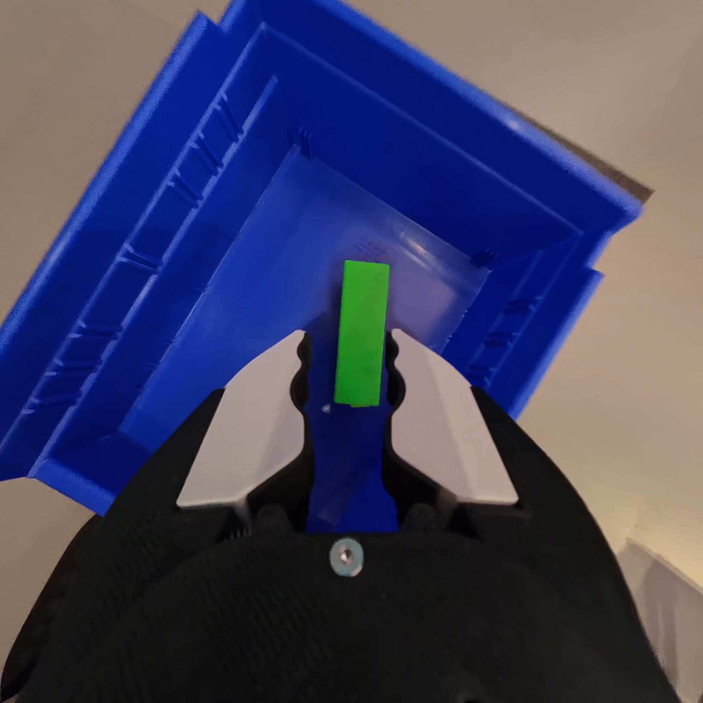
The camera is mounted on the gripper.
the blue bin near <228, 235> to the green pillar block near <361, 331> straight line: 4.9 inches.
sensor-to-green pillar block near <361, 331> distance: 7.3 inches.
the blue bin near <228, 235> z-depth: 8.5 inches.
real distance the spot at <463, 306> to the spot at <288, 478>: 8.1 inches.
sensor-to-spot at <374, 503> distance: 7.9 inches.
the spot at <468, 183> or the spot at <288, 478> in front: The spot at <288, 478>.
